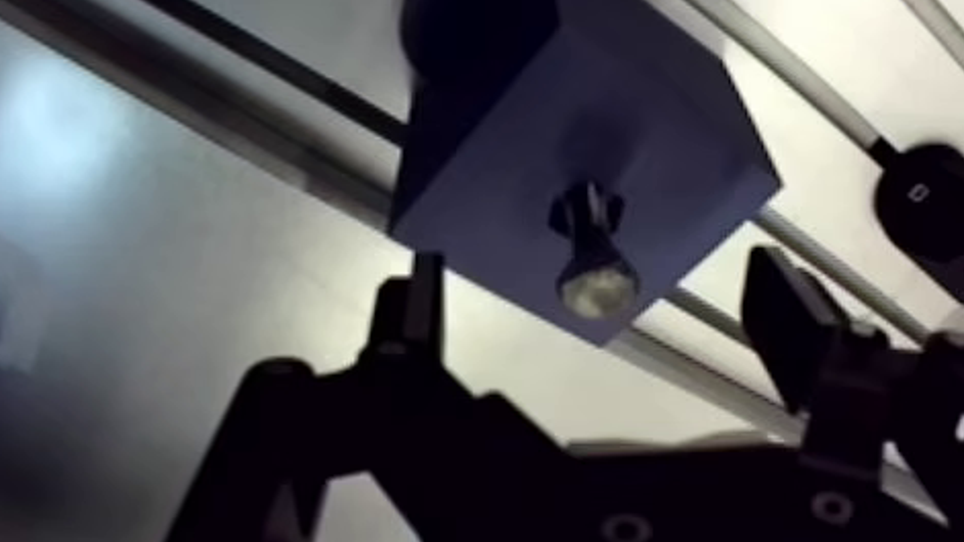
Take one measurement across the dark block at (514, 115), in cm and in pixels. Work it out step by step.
Actual size: about 10.9 cm
Edge pixels: (403, 36), (707, 253)
Size in the image = sqrt((707 - 403)^2 + (253 - 36)^2) = 374 px
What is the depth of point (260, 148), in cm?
26.7
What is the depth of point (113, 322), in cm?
31.8
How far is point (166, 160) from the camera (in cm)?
26.5
